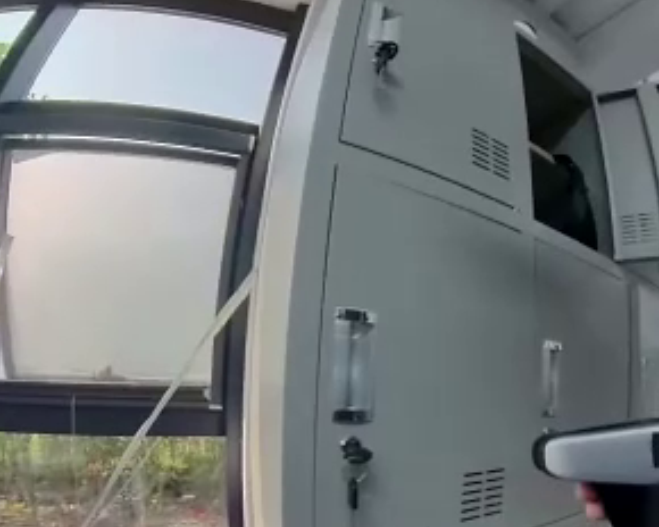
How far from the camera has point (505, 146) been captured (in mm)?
474

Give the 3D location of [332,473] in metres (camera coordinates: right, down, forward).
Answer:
(-0.004, 0.188, 0.275)

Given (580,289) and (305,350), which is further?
(580,289)

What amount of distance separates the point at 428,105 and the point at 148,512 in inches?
46.79

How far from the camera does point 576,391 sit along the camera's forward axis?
40.0 cm

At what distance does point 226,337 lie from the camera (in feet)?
3.01

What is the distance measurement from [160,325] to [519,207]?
97.2cm

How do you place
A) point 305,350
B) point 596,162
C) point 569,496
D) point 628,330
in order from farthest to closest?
point 596,162 → point 628,330 → point 569,496 → point 305,350

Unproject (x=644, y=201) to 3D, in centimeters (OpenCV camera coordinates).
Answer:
(58.4, -17.0, 51.7)

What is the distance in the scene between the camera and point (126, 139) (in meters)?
1.09

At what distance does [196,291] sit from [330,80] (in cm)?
81.2

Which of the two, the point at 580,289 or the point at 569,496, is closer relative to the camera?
the point at 569,496

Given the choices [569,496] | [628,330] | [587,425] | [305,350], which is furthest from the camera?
[628,330]

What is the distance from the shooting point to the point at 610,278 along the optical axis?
49.8cm

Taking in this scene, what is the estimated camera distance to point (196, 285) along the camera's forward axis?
3.474ft

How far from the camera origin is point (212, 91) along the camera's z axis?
4.014ft

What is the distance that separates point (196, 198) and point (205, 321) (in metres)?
0.39

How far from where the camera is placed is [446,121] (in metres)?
0.45

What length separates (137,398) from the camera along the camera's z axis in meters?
0.84

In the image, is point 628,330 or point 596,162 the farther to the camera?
point 596,162

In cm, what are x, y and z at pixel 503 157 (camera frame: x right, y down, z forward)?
(23.6, -16.3, 46.5)

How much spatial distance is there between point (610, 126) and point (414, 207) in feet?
1.99

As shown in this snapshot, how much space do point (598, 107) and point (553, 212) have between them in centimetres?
33.5
